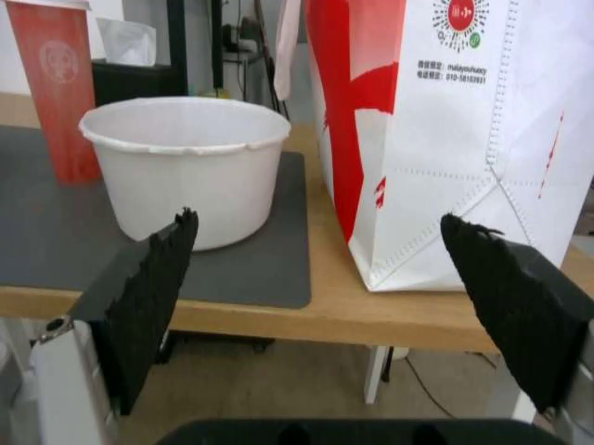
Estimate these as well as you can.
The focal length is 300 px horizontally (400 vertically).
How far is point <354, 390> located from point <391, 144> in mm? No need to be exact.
approx. 994 millimetres

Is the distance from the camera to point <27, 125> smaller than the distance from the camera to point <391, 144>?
no

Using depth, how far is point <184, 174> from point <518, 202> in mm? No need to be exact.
approx. 307 millimetres

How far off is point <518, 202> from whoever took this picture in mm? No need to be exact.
approx. 273 millimetres

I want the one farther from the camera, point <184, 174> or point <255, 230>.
point <255, 230>

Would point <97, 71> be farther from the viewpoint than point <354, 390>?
no

